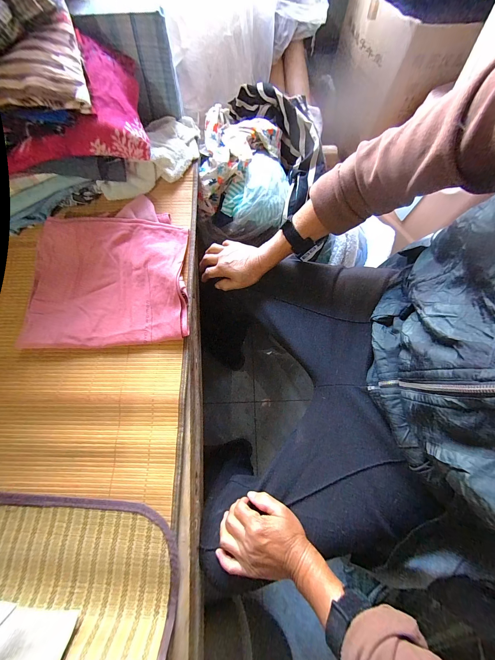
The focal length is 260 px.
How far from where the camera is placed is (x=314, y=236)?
1.353ft

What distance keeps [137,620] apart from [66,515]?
16.0 centimetres

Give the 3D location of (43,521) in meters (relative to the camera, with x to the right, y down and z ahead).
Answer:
(-0.281, 0.264, 0.353)

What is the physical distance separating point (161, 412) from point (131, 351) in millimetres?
113

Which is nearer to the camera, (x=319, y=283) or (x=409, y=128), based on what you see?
(x=409, y=128)

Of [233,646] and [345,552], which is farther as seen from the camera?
[233,646]

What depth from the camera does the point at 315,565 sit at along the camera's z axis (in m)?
0.318

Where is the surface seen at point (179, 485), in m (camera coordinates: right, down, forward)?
(-0.097, 0.221, 0.364)

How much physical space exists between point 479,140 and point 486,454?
236mm

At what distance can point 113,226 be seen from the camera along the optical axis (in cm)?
45.6

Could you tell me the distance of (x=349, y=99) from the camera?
932 millimetres

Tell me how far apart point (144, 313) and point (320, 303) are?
307 millimetres

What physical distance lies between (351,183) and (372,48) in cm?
87.5

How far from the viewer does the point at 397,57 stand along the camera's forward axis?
2.495 feet

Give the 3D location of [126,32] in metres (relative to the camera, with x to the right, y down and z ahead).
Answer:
(-0.202, -0.495, 0.425)

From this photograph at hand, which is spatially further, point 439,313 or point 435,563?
point 435,563

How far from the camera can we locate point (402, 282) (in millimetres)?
346

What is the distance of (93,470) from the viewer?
0.373 metres

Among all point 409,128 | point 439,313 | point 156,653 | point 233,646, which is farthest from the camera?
point 233,646

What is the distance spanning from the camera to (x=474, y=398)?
0.170m

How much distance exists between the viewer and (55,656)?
0.275 m

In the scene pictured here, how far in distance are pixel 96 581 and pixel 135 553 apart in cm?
5.8

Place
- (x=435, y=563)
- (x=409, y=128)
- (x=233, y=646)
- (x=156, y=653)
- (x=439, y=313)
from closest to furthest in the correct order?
(x=439, y=313) → (x=409, y=128) → (x=156, y=653) → (x=435, y=563) → (x=233, y=646)
